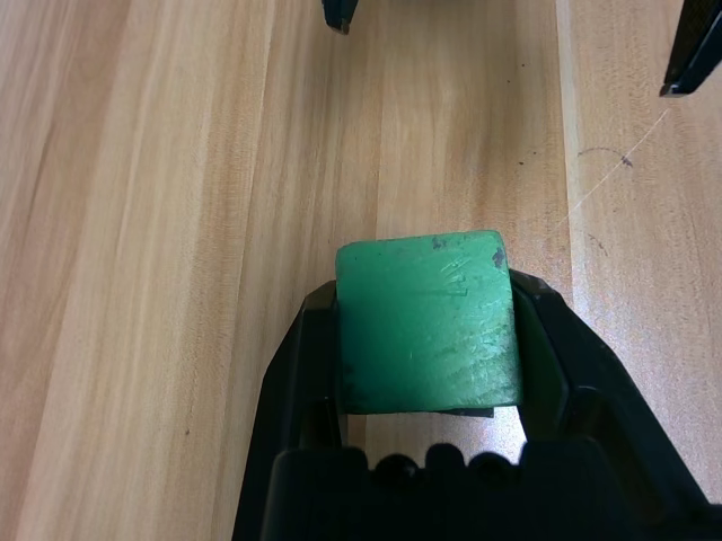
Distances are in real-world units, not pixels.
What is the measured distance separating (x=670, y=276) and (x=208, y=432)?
7.86 inches

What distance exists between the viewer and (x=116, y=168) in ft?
0.709

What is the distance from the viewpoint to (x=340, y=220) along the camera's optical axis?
200 millimetres

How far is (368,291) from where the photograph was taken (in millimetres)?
112

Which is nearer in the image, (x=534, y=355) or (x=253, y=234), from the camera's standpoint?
(x=534, y=355)

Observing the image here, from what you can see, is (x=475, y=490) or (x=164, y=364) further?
(x=164, y=364)

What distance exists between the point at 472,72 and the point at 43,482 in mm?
260

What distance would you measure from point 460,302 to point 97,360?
16.8cm

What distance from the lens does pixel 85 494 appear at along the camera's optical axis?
0.182 meters

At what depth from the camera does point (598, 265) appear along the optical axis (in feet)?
0.599

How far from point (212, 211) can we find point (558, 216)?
0.154 m

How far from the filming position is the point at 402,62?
21.2 centimetres

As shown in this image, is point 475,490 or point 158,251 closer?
point 475,490

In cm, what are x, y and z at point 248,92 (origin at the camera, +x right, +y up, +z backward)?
(-5.4, 8.8, -21.8)

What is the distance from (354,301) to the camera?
0.112m

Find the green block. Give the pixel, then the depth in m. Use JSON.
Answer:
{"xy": [425, 321], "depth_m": 0.108}

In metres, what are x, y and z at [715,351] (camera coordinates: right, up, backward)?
(0.139, -0.031, -0.171)

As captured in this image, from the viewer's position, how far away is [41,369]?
0.646 ft
